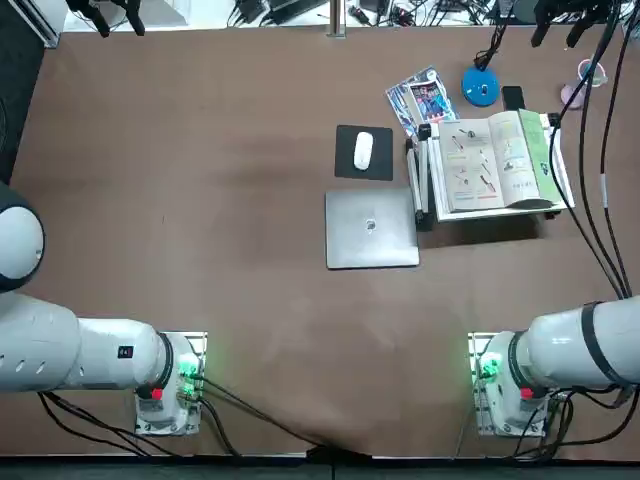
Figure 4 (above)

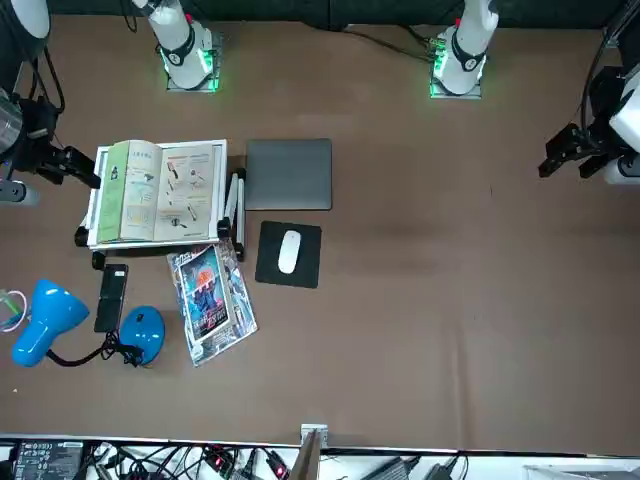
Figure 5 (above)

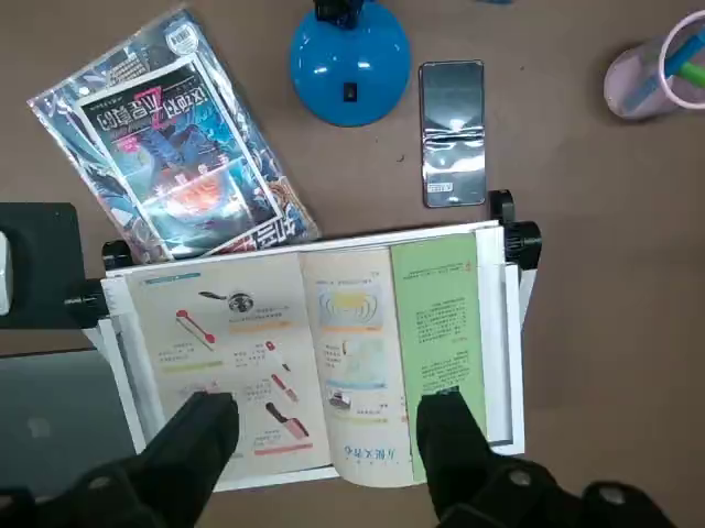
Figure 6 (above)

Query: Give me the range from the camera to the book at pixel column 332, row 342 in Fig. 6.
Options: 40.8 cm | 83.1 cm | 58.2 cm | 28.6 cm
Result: 40.8 cm
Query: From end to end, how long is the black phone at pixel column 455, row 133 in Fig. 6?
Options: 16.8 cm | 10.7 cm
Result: 16.8 cm
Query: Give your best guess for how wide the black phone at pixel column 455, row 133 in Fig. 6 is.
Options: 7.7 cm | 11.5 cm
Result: 7.7 cm
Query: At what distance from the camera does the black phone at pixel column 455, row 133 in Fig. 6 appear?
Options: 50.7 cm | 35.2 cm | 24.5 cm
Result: 50.7 cm
